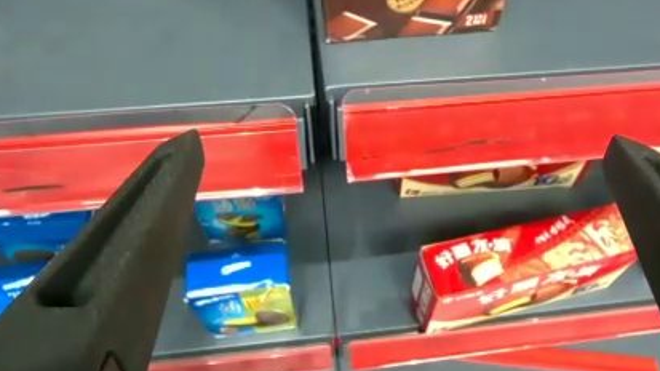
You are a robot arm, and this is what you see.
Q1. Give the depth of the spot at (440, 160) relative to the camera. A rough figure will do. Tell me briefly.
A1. 269 millimeters or so.

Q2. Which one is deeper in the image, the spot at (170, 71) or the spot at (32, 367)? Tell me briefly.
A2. The more distant is the spot at (170, 71).

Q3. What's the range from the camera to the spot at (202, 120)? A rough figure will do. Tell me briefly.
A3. Approximately 273 millimeters.

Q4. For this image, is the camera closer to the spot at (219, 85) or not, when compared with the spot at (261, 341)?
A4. yep

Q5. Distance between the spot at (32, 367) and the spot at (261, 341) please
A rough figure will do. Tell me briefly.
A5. Approximately 556 millimeters.

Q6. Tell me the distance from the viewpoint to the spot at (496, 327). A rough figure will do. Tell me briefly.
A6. Roughly 604 millimeters.

